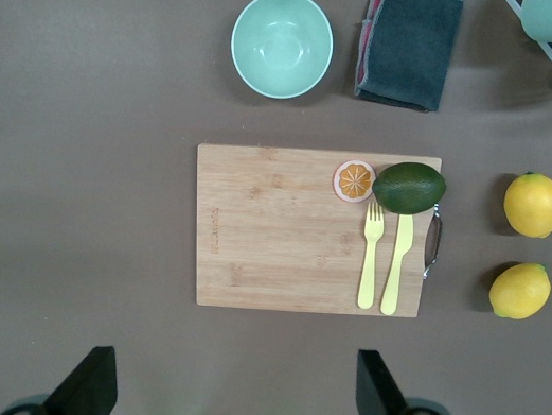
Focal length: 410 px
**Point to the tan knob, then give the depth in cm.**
Not in the image

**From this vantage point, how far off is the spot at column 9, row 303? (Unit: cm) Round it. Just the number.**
63

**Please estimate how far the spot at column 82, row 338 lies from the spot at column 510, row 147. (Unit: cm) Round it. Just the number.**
69

